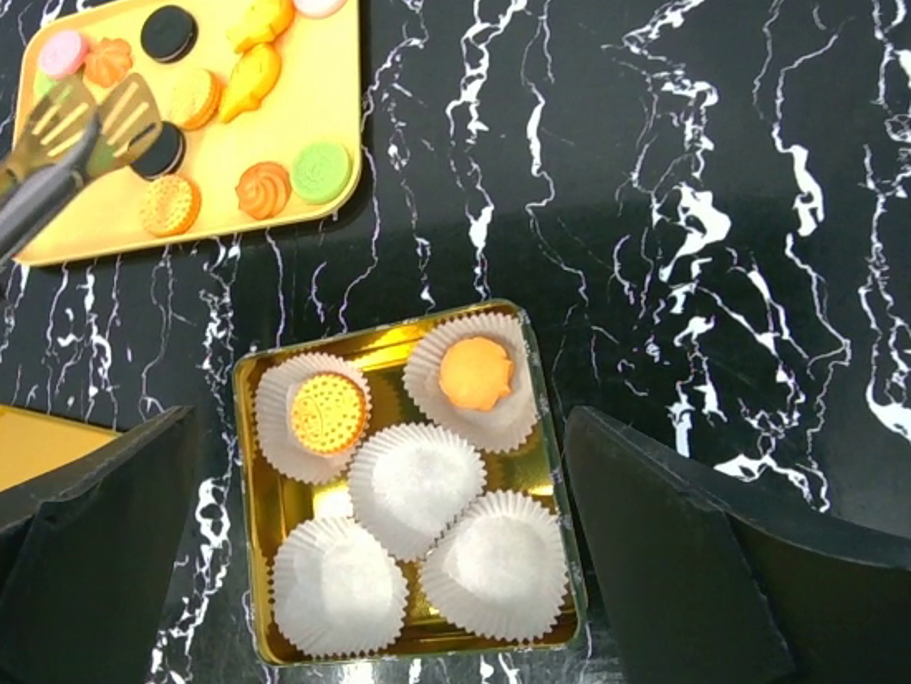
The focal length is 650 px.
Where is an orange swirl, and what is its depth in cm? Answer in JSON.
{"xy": [265, 187], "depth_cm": 44.1}
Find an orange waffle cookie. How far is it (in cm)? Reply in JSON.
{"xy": [327, 416], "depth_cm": 39.1}
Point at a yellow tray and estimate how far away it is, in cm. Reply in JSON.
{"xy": [312, 105], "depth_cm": 45.7}
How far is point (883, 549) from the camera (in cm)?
6.8
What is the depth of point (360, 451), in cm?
36.8
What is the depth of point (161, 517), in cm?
12.5
